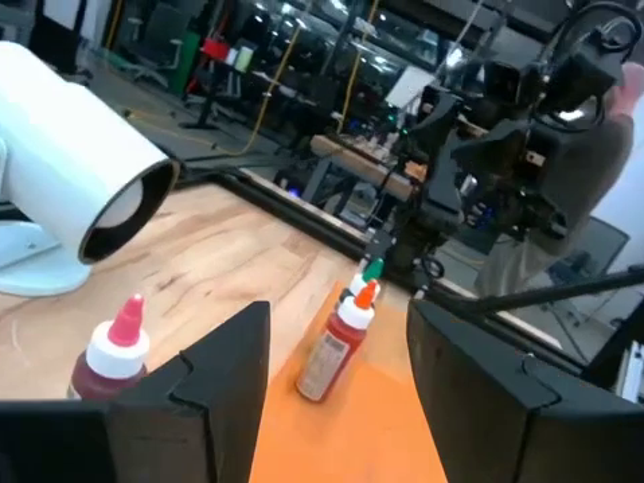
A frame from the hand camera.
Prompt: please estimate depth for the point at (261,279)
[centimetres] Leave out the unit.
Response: 54.8

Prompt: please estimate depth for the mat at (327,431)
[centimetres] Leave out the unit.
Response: 36.0

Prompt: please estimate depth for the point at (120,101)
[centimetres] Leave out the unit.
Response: 359.6

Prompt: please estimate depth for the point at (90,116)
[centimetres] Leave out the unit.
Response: 30.7

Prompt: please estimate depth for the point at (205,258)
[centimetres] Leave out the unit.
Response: 52.5

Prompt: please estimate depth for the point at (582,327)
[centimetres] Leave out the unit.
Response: 306.1

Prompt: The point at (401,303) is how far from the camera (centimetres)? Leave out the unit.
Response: 69.0

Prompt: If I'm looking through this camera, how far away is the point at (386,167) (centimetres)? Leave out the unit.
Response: 203.3

